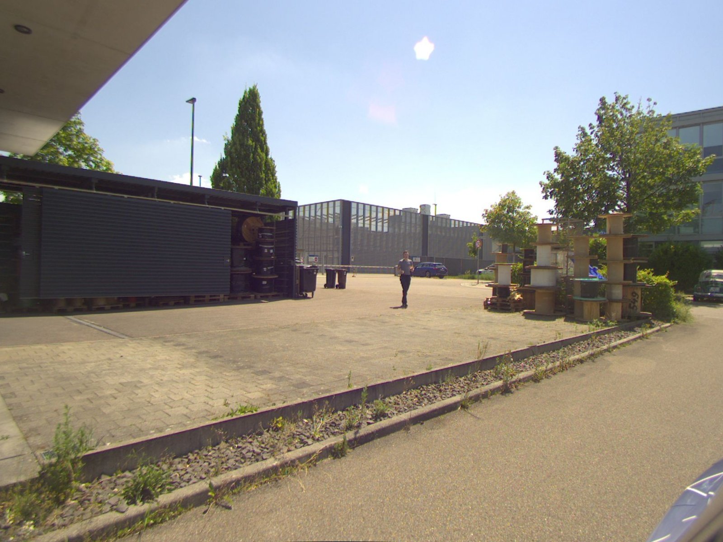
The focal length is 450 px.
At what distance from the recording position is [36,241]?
1110 cm

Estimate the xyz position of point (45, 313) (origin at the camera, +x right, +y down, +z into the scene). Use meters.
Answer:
(-7.93, 1.03, 10.93)

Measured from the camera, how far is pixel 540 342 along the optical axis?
7688 mm

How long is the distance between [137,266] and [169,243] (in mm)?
1152

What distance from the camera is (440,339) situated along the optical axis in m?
8.22

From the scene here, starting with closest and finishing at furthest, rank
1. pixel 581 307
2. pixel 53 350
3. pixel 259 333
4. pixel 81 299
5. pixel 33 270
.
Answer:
1. pixel 53 350
2. pixel 259 333
3. pixel 33 270
4. pixel 81 299
5. pixel 581 307

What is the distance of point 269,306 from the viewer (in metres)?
13.6

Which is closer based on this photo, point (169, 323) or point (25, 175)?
point (169, 323)

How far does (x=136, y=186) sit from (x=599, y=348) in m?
13.0

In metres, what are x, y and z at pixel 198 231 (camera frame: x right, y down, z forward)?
(-5.18, -1.23, 14.04)

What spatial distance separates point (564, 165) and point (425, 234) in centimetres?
4520

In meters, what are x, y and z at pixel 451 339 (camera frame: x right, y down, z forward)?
(1.62, 1.19, 8.19)

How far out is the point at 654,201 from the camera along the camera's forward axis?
909 inches

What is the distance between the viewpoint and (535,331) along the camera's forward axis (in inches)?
380

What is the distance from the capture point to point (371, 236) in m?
60.1

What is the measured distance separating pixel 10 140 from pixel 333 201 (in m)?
45.3

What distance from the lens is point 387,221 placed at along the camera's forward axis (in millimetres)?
62405

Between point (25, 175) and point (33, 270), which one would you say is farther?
point (25, 175)

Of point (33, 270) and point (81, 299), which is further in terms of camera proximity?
point (81, 299)

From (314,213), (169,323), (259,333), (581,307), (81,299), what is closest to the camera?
(259,333)

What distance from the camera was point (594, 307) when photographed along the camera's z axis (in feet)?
39.9

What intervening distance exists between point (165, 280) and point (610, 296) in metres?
12.5

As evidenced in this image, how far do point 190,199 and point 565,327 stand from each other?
38.9ft
